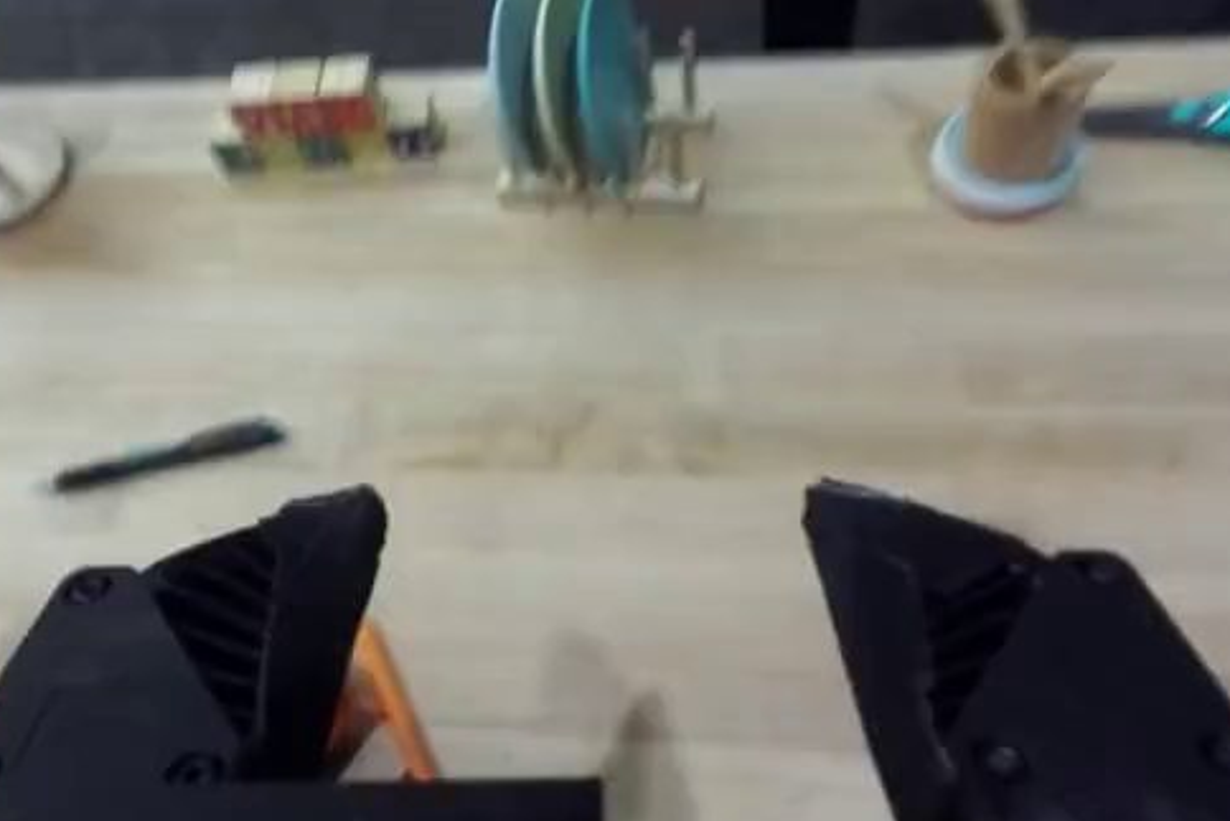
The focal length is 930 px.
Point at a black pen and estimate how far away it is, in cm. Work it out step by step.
Location: (235, 438)
Endpoints: (50, 484), (280, 427)
Apparent span = √((280 − 50)² + (484 − 427)²) = 237 px
Real span ≈ 13.4 cm
Depth = focal length × real span ÷ apparent span = 930 × 13.4 ÷ 237 = 52.6 cm
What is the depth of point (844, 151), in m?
0.580
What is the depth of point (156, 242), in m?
0.612
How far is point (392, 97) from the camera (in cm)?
63.8
